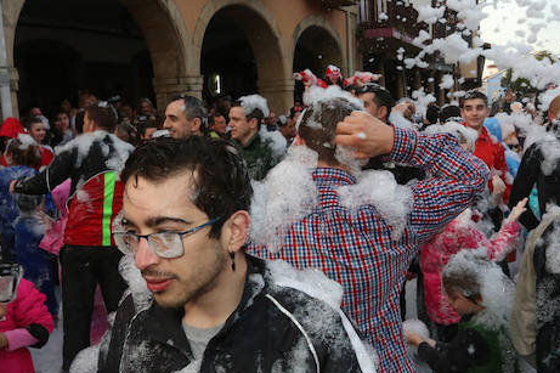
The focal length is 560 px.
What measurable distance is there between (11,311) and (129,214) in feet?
3.97

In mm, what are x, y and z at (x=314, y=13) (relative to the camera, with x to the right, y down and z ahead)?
(809, -4059, 13169)

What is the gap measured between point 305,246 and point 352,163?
0.37 metres

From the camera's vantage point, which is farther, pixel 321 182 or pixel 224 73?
pixel 224 73

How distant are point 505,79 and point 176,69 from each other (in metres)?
15.0

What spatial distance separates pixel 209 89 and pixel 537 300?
15867 millimetres

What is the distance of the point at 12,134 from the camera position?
5.80m

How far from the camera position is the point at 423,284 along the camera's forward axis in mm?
3793

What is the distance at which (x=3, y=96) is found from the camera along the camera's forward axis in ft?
20.9

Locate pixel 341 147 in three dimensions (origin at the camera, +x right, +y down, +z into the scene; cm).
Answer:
(22, -14, 201)

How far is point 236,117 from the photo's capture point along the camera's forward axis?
461 centimetres

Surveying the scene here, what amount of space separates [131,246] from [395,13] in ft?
50.9

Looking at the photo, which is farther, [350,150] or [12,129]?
[12,129]

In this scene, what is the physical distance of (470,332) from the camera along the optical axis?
2.27 m

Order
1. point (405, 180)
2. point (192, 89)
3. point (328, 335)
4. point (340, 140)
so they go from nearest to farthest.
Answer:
point (328, 335) → point (340, 140) → point (405, 180) → point (192, 89)

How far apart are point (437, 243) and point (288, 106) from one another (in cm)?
905

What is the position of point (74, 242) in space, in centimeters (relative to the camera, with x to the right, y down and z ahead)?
(-137, 37, 377)

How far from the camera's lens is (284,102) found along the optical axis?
39.6 ft

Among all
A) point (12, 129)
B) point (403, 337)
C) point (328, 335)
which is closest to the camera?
point (328, 335)

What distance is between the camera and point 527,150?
429cm

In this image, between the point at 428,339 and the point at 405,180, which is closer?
the point at 428,339

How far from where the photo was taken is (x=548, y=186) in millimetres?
4006

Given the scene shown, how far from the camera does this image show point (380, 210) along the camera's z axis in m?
1.94
